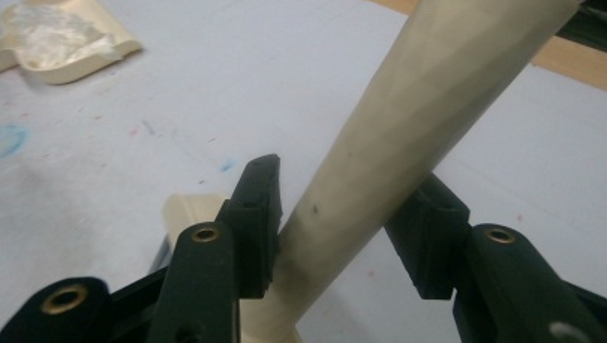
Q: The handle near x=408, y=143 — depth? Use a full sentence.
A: The handle near x=408, y=143 has a depth from the camera of 69 millimetres.
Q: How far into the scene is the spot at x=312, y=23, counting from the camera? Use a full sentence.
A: The spot at x=312, y=23 lies at roughly 364 millimetres from the camera.
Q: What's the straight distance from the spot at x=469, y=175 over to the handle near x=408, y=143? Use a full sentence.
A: The direct distance between the spot at x=469, y=175 and the handle near x=408, y=143 works out to 194 millimetres.
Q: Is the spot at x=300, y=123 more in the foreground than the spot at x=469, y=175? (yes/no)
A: no
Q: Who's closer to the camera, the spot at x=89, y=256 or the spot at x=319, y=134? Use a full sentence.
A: Between the spot at x=89, y=256 and the spot at x=319, y=134, the one more in the foreground is the spot at x=89, y=256.
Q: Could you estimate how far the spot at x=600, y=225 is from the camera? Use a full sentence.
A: The camera sees the spot at x=600, y=225 at a depth of 209 millimetres.
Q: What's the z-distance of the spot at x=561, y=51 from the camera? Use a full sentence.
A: Looking through the camera, the spot at x=561, y=51 is about 341 millimetres away.
